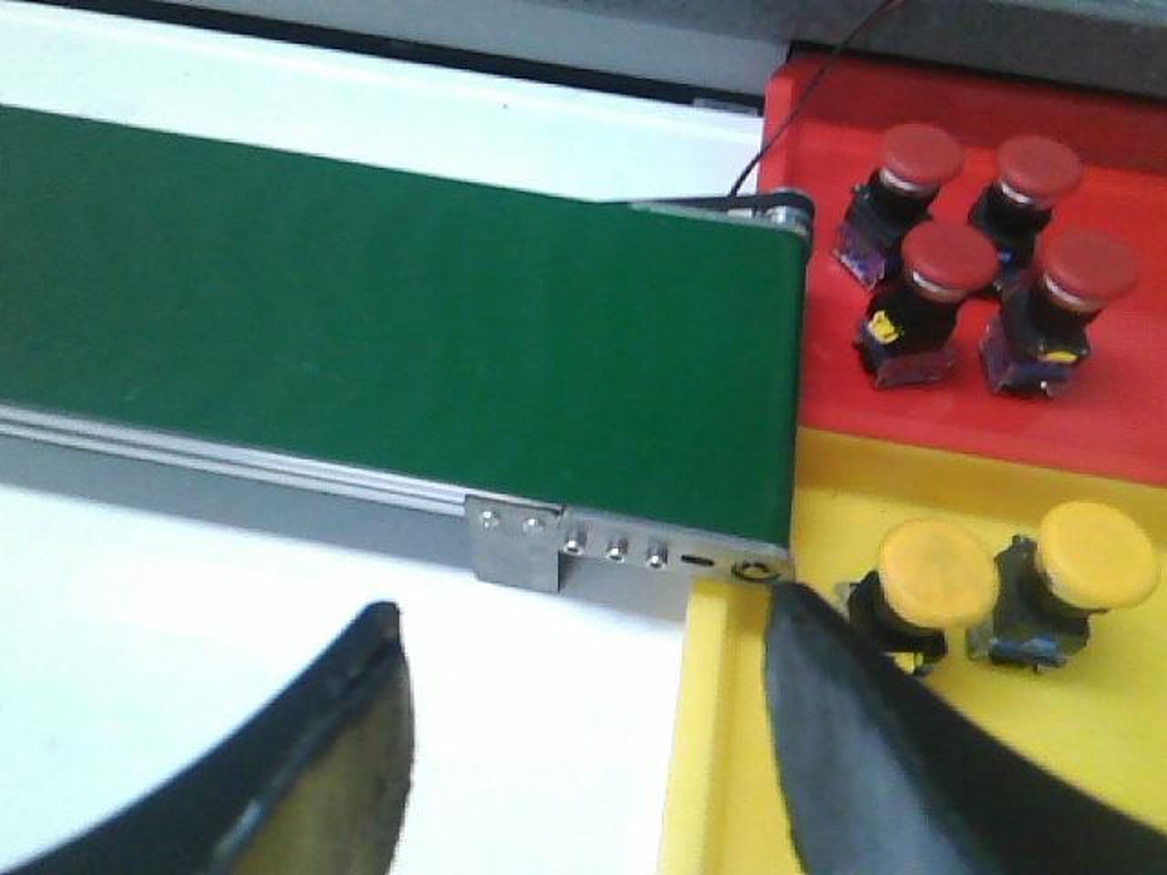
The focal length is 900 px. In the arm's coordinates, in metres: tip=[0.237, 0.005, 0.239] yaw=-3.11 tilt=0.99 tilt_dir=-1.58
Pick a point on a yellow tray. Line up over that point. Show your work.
Yellow tray: at (730, 766)
Spot straight below the gripper: below the picture
Gap right in the picture ≈ 0.059 m
Gap up in the picture ≈ 0.046 m
Picture right, in the arm's axes = (cos(yaw), sin(yaw)) = (cos(-3.11), sin(-3.11)) = (-1.000, -0.032)
Picture up, in the arm's axes = (-sin(yaw), cos(yaw)) = (0.032, -1.000)
Move = gap right × picture right + gap up × picture up = 0.059 × (-1.000, -0.032) + 0.046 × (0.032, -1.000) = (-0.058, -0.048) m
Goal = tip + move = (0.237, 0.005) + (-0.058, -0.048) = (0.179, -0.043) m
Length of the move = √((-0.058)² + (-0.048)²) = 0.075 m
Lined up already (within 0.02 m)? 0.075 ≥ 0.02, so no
